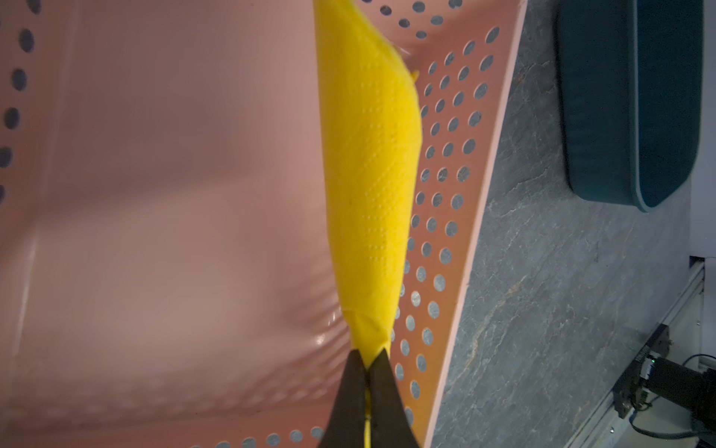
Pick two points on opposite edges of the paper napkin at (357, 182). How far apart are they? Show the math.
Physical size ≈ 2.6 cm
Edge pixels: (325, 185), (416, 179)
Size in pixels = √((416 - 325)² + (185 - 179)²) = 91 px
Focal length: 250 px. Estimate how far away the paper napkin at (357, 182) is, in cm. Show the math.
Depth = focal length · physical size / size in pixels = 250 · 2.6 / 91 = 7.1 cm
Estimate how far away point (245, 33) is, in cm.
14.7
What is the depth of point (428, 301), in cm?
14.6
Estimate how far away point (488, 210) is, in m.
0.25
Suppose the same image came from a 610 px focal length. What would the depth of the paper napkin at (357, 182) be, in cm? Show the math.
Depth = focal length · physical size / size in pixels = 610 · 2.6 / 91 = 17.4 cm
